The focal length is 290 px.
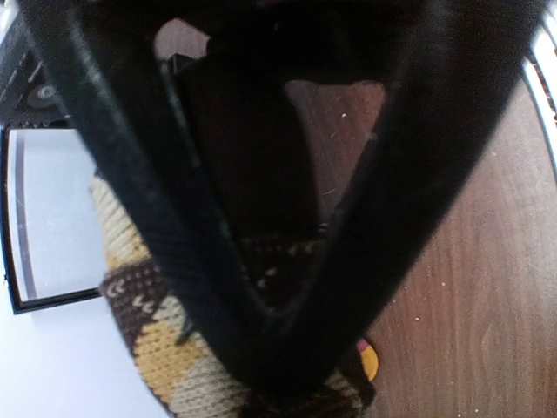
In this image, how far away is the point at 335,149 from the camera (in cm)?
32.3

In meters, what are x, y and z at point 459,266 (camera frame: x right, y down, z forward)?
(0.172, 0.048, 0.254)

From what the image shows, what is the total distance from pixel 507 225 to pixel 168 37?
673 mm

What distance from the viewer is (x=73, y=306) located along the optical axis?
0.468m

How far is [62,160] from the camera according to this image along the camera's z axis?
0.485m

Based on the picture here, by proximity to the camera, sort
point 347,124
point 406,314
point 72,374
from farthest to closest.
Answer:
point 72,374 > point 347,124 > point 406,314

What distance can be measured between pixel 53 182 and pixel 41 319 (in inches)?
10.78

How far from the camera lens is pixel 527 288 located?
0.211m

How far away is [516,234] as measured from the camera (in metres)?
0.217

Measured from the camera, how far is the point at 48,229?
444 millimetres

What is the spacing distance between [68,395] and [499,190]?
2.500 ft

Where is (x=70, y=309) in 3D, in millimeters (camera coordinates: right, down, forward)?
(-432, 184, 461)

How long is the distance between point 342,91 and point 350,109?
0.023 m

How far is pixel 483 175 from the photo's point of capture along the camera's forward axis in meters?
0.233

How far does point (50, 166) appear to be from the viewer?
0.464 m

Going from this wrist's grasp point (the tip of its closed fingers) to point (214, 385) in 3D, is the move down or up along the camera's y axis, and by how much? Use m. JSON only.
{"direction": "up", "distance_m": 0.032}

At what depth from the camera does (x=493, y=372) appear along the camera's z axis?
22.9cm

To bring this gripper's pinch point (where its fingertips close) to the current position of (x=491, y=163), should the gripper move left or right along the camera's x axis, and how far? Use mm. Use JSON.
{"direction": "right", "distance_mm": 192}

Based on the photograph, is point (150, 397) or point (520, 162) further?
point (150, 397)

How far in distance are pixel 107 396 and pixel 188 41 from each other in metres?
0.743

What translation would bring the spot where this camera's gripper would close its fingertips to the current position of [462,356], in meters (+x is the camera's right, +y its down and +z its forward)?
(0.188, 0.095, 0.158)

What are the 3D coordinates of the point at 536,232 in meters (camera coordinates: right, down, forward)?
(0.233, 0.013, 0.204)

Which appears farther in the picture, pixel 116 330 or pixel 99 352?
pixel 116 330

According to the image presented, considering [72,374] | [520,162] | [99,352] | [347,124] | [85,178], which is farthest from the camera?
[85,178]

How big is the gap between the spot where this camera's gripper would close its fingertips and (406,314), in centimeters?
24.0

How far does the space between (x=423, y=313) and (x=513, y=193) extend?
0.153m
